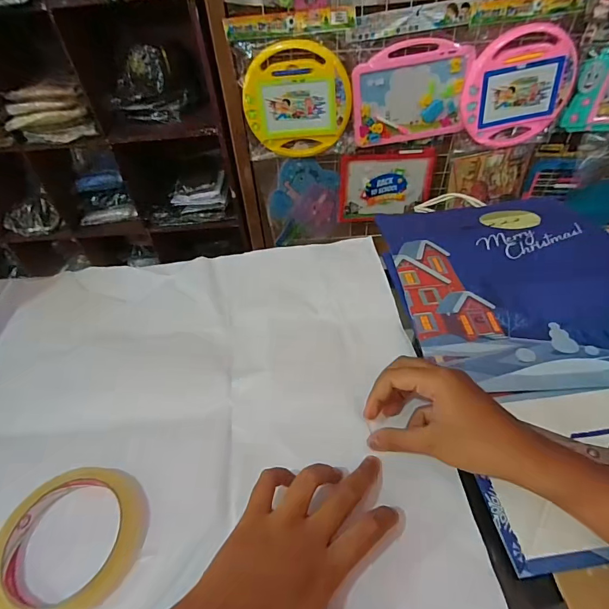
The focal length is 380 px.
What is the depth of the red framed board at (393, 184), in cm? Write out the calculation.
Opposite edges: (339, 189), (432, 180)
Physical size ≈ 29.1 cm
Size in pixels = sqrt((432 - 339)^2 + (189 - 180)^2) = 93 px
Distance from the camera = focal length * physical size / size in pixels = 380 * 29.1 / 93 = 118.9 cm
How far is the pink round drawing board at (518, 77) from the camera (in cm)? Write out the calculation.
Opposite edges: (519, 25), (519, 144)
Physical size ≈ 30.4 cm
Size in pixels = 144 - 25 = 119 px
Distance from the camera = focal length * physical size / size in pixels = 380 * 30.4 / 119 = 97.1 cm
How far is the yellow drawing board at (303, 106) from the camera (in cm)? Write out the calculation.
Opposite edges: (296, 38), (296, 158)
Physical size ≈ 31.5 cm
Size in pixels = 158 - 38 = 120 px
Distance from the camera = focal length * physical size / size in pixels = 380 * 31.5 / 120 = 99.8 cm
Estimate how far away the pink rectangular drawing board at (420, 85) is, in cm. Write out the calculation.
Opposite edges: (351, 77), (465, 76)
Physical size ≈ 29.8 cm
Size in pixels = sqrt((465 - 351)^2 + (77 - 76)^2) = 114 px
Distance from the camera = focal length * physical size / size in pixels = 380 * 29.8 / 114 = 99.3 cm
